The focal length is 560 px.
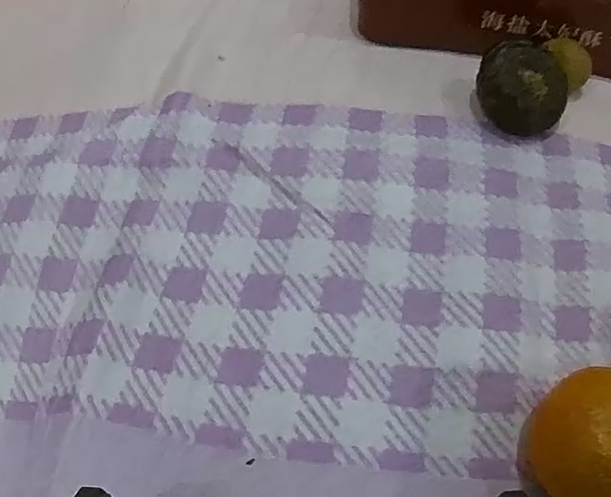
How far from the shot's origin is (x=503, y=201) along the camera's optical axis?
0.191 metres

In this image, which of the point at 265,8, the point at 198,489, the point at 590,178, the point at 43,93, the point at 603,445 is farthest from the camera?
the point at 265,8

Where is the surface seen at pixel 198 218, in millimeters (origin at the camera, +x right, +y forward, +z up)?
(-37, 191, 11)

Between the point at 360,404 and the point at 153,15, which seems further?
the point at 153,15

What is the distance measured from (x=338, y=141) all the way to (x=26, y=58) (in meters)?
0.178

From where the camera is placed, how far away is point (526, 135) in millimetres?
205

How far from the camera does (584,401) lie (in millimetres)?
124

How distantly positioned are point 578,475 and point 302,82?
180 mm

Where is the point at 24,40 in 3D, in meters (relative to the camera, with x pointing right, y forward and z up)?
(-0.154, 0.270, 0.123)

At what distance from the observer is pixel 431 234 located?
0.184 metres

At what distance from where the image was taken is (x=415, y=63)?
0.234 meters

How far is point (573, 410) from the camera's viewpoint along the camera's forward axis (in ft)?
0.407

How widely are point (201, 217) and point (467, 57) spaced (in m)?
0.140

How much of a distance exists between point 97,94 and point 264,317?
13.8cm

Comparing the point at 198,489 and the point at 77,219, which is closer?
the point at 198,489

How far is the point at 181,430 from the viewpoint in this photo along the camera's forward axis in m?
0.147

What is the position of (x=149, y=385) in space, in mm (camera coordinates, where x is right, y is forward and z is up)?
(-46, 155, -39)

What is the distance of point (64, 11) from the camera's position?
0.282m

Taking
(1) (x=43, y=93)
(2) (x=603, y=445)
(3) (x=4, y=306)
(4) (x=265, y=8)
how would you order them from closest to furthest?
(2) (x=603, y=445) < (3) (x=4, y=306) < (1) (x=43, y=93) < (4) (x=265, y=8)

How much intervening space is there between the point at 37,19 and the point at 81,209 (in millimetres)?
167

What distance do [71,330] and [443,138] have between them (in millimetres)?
151

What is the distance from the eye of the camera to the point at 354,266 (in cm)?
17.8

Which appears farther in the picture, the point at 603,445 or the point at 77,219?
the point at 77,219
